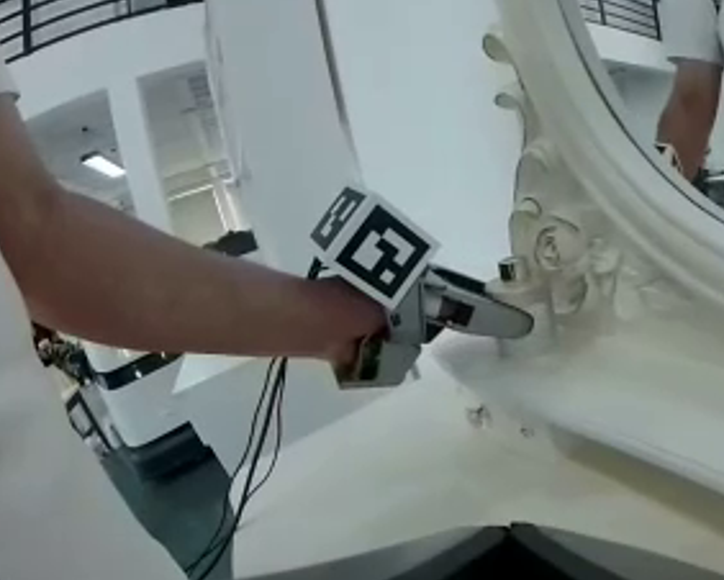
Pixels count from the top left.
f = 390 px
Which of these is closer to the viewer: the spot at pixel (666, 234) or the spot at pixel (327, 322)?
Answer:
the spot at pixel (666, 234)
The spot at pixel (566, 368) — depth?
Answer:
29 centimetres
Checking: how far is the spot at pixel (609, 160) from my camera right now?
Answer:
24 centimetres
